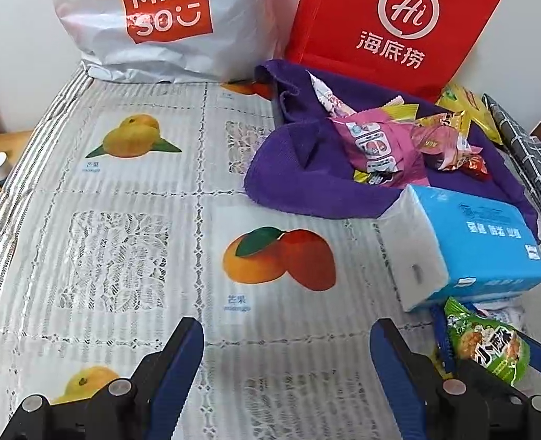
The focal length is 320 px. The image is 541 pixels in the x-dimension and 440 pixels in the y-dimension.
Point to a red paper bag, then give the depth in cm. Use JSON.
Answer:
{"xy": [397, 10], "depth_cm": 31.0}

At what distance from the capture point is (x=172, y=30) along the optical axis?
0.283 meters

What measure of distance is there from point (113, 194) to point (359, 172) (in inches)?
8.39

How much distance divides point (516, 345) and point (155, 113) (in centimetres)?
36.7

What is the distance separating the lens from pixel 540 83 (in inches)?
19.04

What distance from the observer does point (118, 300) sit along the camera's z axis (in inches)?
7.18

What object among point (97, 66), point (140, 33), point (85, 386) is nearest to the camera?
point (85, 386)

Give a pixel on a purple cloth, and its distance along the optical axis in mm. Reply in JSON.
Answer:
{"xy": [293, 177], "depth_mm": 235}

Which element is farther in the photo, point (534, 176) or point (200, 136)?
point (534, 176)

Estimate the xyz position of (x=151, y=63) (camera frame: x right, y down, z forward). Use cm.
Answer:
(-13.6, -17.9, 31.8)

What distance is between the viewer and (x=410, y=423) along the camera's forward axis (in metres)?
0.066

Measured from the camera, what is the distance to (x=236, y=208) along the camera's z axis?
248 mm

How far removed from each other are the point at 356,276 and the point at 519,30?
602 millimetres

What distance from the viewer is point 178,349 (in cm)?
9.3

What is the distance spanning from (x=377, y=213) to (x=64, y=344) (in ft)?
0.836

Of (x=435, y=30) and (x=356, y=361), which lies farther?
(x=435, y=30)

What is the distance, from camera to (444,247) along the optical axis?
0.633ft

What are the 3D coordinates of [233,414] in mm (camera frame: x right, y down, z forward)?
(-22, 108, 154)

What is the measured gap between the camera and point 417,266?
8.34 inches

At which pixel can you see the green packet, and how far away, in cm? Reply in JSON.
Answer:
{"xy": [486, 344], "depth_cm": 15.8}
